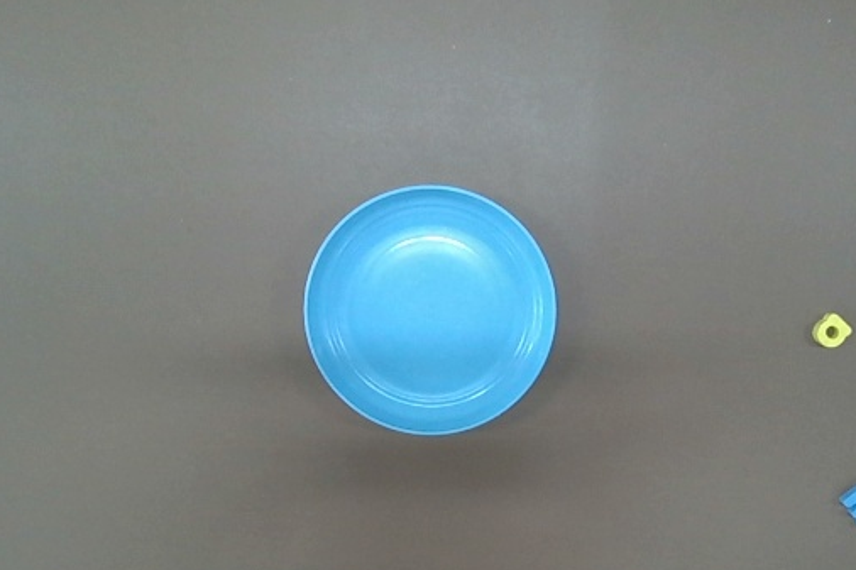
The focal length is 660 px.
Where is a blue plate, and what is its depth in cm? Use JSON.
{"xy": [430, 296], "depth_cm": 53.0}
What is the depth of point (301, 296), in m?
0.535
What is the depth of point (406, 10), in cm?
49.3
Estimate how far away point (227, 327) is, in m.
0.540
